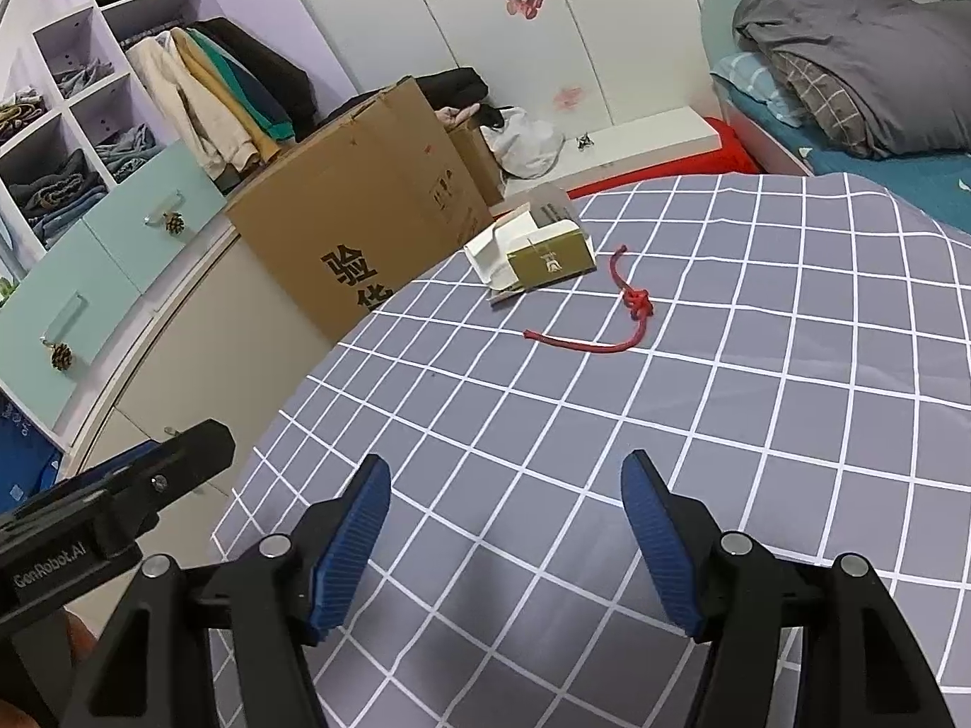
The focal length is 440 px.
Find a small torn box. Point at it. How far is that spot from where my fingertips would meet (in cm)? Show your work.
Where the fingertips would meet: at (509, 468), depth ≈ 12.9 cm
Small torn box: at (540, 245), depth ≈ 25.9 cm
Ahead = object depth - fingertip depth = 25.9 - 12.9 = 13.0 cm
Right of the fingertips ≈ 2.0 cm
Down from the fingertips ≈ -9.9 cm
Distance = √(ahead² + right² + down²) = √(13.0² + 2.0² + (-9.9)²) = 16.5 cm
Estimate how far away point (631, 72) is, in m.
1.137
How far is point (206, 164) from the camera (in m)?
0.840
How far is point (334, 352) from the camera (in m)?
0.346
